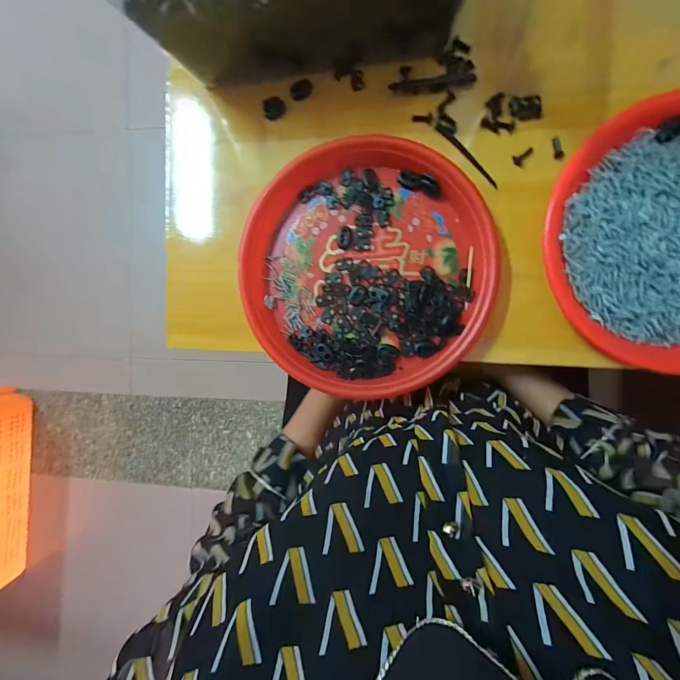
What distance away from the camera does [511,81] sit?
12.42 inches

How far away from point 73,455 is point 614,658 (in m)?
1.21

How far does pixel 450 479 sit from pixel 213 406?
83.6cm

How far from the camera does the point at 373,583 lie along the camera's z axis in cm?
17.7

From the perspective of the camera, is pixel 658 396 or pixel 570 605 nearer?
pixel 570 605

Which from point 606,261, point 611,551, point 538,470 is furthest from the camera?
point 606,261

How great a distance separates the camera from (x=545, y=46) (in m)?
0.31

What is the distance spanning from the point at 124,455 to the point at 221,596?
972mm

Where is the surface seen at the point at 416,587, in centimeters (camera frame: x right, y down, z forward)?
(3.8, 12.2, 17.2)

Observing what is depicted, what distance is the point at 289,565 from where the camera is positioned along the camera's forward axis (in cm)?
18.1

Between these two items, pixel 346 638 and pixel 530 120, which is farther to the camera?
pixel 530 120

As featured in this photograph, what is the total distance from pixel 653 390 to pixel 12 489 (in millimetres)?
1603

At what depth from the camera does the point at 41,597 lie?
56.26 inches

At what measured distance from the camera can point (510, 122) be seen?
322 millimetres

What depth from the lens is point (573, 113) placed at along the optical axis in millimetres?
315

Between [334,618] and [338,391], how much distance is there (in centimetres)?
19.0

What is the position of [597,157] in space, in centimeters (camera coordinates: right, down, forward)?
(22.1, -15.7, 29.8)

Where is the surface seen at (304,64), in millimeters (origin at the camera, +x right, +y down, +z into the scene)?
(-35, -278, 350)

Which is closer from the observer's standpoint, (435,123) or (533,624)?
(533,624)

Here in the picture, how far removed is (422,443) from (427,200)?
0.23m

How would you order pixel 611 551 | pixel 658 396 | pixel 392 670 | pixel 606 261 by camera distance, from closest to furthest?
pixel 392 670 → pixel 611 551 → pixel 606 261 → pixel 658 396

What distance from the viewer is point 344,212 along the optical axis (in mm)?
344

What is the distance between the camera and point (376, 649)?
5.94 inches
